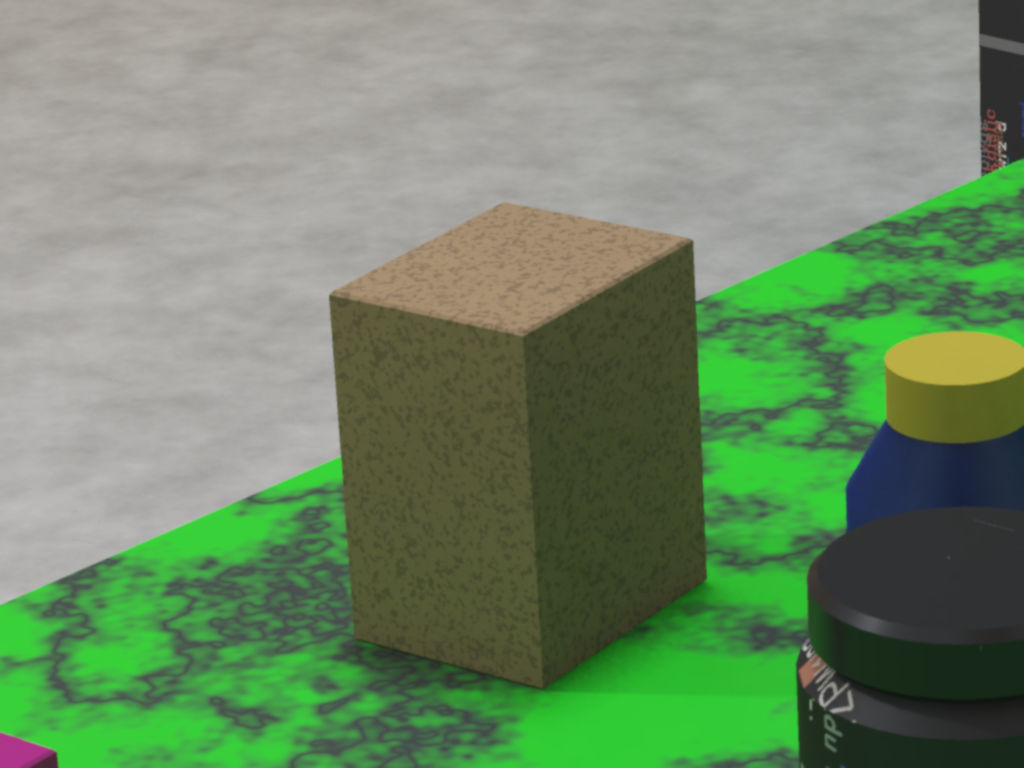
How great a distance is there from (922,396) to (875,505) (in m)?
0.03

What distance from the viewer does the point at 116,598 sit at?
1.07 m

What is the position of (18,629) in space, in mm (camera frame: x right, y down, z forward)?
(-118, 59, 1056)

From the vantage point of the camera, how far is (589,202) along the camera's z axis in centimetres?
319.7

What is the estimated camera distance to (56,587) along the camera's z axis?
1.08 metres

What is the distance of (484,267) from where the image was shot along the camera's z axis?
1016 mm

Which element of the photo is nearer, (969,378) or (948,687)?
(948,687)

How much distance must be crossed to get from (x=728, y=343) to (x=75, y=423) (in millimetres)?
1693

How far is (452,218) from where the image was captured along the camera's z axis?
125.23 inches

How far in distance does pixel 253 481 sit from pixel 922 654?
1.97 meters

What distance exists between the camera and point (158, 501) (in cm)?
273.5

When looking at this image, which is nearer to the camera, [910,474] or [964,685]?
[964,685]

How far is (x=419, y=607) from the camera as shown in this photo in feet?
3.36

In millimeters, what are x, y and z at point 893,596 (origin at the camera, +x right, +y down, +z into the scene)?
(70, 39, 813)

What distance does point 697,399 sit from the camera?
1.04 metres

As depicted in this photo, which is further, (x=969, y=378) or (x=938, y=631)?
(x=969, y=378)

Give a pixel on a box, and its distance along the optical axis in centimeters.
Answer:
(520, 440), 98.8 centimeters

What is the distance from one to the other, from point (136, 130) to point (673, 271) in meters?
2.41
